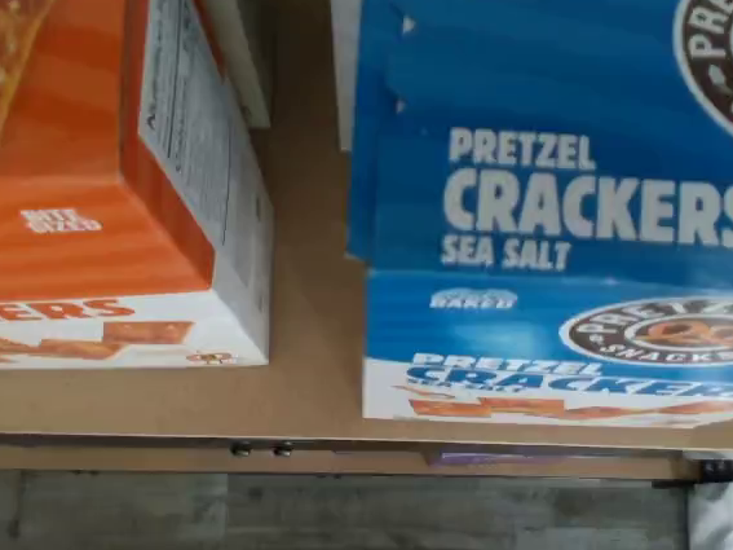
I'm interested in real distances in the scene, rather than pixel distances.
How far is point 389,324 away from point 229,58? -> ~18.3cm
Say the depth of point 336,309. -> ~35.0cm
Depth to point 683,379, please. -> ~21.0cm
